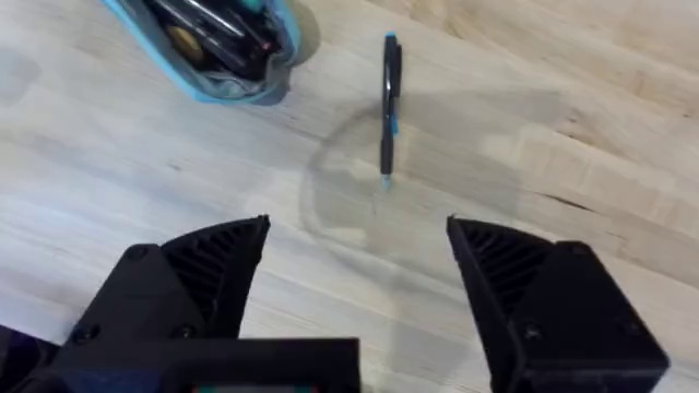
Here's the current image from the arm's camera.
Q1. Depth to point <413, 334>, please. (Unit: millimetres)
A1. 426mm

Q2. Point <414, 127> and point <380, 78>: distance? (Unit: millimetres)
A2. 56mm

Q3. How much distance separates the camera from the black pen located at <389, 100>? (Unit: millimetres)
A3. 376mm

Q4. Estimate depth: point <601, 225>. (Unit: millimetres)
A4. 397mm

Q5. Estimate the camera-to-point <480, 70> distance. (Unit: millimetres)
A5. 373mm

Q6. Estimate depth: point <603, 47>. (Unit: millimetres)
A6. 366mm

